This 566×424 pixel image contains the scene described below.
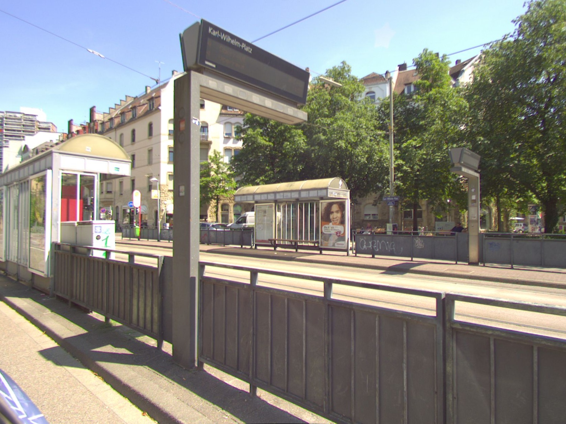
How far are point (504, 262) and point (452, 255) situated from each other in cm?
141

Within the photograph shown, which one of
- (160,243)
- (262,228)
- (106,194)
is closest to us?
(262,228)

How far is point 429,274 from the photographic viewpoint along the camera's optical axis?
9.43m

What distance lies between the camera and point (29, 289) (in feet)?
23.8

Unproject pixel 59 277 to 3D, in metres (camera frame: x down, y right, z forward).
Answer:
(1.06, -3.70, 5.90)

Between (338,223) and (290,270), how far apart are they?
366 centimetres

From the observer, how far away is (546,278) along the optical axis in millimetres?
7914

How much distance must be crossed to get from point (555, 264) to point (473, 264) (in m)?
1.99

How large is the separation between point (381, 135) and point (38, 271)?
2023 cm

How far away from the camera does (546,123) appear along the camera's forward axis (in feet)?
56.1

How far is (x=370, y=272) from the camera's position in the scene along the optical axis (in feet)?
33.3

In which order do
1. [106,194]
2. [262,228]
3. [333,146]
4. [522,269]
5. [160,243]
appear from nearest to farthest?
[522,269] < [262,228] < [160,243] < [333,146] < [106,194]

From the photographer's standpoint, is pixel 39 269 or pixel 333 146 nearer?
pixel 39 269

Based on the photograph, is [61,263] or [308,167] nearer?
[61,263]

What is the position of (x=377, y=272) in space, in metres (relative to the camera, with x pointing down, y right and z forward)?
(1.70, 2.74, 10.18)

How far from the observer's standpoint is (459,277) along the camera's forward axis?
8.87 metres

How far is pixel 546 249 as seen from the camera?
924cm

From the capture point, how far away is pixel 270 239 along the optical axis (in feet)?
53.0

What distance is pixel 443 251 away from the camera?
36.2 feet

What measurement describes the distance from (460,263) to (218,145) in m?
38.8

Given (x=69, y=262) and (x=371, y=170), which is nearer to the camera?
(x=69, y=262)

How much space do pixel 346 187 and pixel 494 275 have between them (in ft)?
19.6

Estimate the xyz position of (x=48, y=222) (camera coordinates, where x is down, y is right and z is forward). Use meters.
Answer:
(0.18, -4.12, 6.26)
